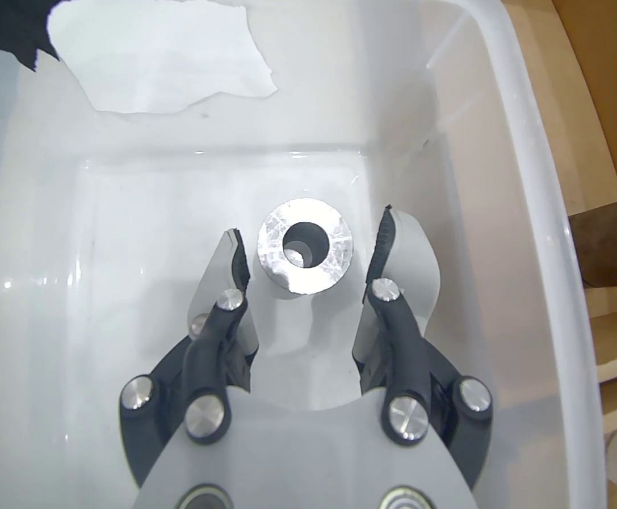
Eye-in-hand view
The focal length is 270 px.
### need distance pixel (222, 200) to pixel (80, 168)
[cm] Number only.
8

### Which is closest to the camera between pixel (495, 132) and pixel (319, 228)?
pixel (495, 132)

### What's the z-distance of pixel (80, 168) from the camera (cm)? Number only.
15

### Which sits further from the lens, pixel (506, 362) or pixel (222, 200)?
pixel (222, 200)

### How far is it from pixel (505, 244) over to pixel (230, 45) (cm)? Number only.
11

